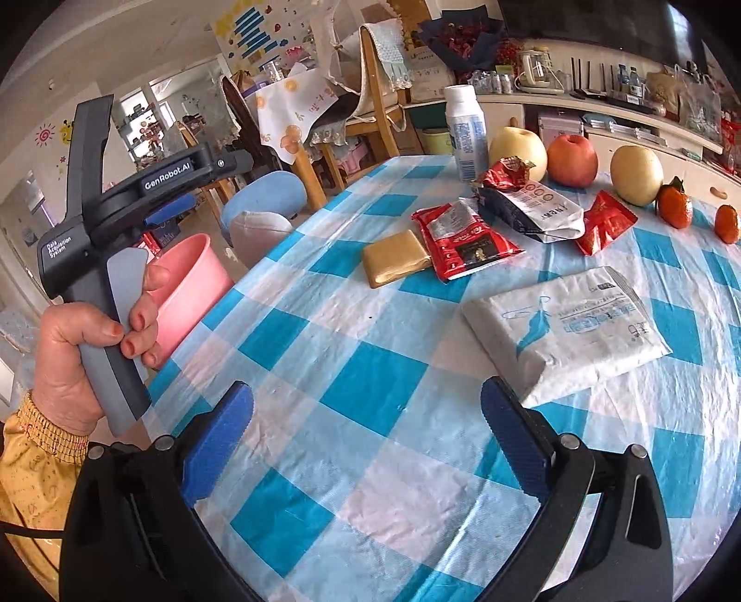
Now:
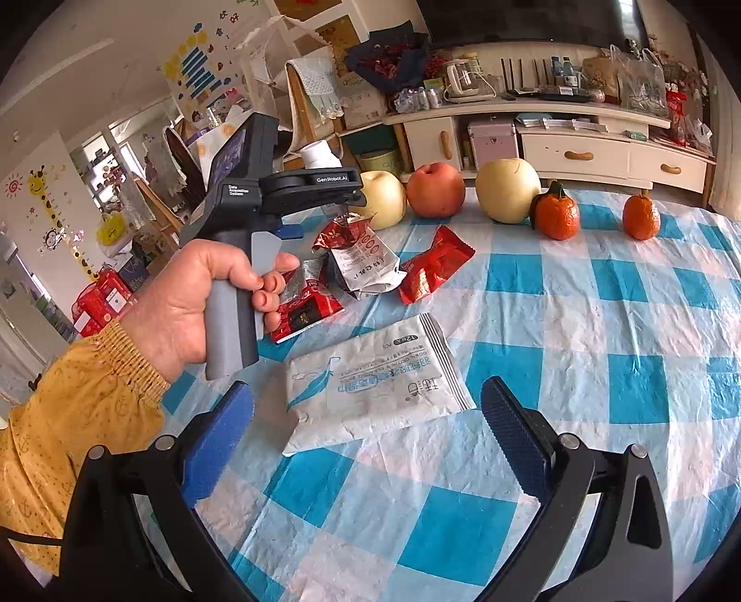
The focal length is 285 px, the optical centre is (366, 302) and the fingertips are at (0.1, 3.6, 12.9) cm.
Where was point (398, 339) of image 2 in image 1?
[600, 284]
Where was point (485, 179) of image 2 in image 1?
[623, 160]
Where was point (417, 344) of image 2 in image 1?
[618, 291]
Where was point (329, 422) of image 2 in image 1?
[579, 363]
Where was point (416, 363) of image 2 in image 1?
[624, 308]
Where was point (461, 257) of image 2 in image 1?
[626, 222]
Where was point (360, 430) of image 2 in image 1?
[606, 371]
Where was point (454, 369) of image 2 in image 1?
[649, 317]
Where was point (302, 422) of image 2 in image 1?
[550, 364]
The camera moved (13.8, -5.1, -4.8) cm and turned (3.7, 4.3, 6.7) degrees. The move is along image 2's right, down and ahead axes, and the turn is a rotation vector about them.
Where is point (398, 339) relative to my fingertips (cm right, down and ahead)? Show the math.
Same point in image 1: (600, 284)
Lens distortion: too large to triangulate
Depth: about 22.2 cm
Right of the camera = (x - centre x) * depth / focal length = (398 - 366) * 22.2 / 285 = 2.5 cm
Down from the camera = (y - centre y) * depth / focal length = (339 - 302) * 22.2 / 285 = 2.9 cm
From the fingertips = (right, down, depth) - fingertips = (2.5, 2.9, 22.2) - (0.1, 3.6, 12.9) = (2.4, -0.7, 9.3) cm
Between the fingers? no
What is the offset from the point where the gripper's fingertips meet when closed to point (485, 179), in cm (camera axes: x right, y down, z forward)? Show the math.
Same point in image 1: (623, 160)
Lens distortion: too large to triangulate
Depth: about 28.2 cm
Right of the camera: about 13.6 cm
Down from the camera: about -14.0 cm
From the fingertips = (right, down, depth) - fingertips = (13.6, -14.0, 28.2) - (0.1, 3.6, 12.9) = (13.5, -17.6, 15.3) cm
Between the fingers? no
